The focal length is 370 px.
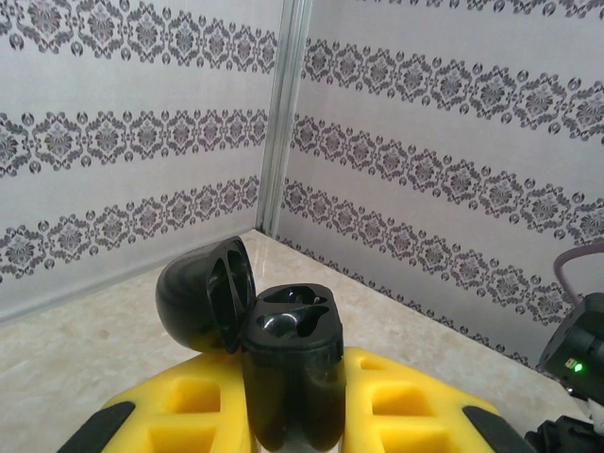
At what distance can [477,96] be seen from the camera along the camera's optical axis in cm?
53.2

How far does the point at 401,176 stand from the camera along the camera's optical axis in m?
0.630

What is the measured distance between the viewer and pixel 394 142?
2.042ft

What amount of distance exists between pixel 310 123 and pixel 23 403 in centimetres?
59.3

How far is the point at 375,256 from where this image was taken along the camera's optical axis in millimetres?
701

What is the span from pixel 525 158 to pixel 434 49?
206 millimetres

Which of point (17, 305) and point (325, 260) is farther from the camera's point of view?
point (325, 260)

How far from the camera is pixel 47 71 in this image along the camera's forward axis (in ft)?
1.346

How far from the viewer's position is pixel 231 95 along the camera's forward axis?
63.6 centimetres

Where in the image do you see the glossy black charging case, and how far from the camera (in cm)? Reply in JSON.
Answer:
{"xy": [293, 354], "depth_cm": 6.4}

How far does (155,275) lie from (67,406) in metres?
0.242

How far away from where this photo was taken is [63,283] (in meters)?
0.516

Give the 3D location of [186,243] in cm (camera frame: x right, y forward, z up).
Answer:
(-20.0, 67.9, -2.6)

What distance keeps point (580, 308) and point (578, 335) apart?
2.3 cm

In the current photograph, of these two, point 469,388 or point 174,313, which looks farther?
point 469,388

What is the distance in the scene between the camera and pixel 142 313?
49.3cm

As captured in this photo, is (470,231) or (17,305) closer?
(17,305)

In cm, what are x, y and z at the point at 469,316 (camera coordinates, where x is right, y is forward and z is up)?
(29.2, 62.1, -14.6)
